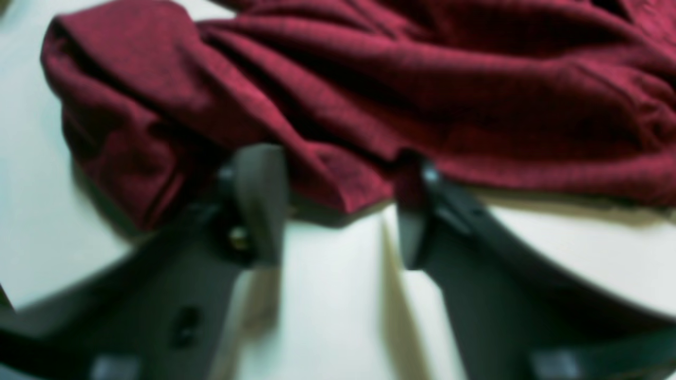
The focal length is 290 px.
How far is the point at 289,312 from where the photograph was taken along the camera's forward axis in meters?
0.120

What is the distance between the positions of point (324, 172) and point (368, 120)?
31 mm

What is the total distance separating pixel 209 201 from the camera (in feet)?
0.264

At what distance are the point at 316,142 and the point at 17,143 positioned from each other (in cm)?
14.6

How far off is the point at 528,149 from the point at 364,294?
10.1 centimetres

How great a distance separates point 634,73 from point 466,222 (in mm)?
137

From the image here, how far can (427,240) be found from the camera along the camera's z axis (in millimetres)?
82

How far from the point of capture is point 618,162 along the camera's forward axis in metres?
0.132

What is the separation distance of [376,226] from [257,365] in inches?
2.91

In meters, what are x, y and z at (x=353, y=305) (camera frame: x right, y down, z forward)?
(0.006, 0.048, 0.122)

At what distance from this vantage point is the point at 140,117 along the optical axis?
106mm

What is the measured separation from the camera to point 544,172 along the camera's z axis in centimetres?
13.4

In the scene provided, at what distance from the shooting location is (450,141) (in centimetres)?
13.5

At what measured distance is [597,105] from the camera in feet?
0.396

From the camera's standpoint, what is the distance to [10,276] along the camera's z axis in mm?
118

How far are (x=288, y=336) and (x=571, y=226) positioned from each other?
0.138m

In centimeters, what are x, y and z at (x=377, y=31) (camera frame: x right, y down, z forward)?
(1.7, -7.0, 12.7)

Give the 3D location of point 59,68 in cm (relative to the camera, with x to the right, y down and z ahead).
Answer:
(-10.4, -4.5, 10.6)
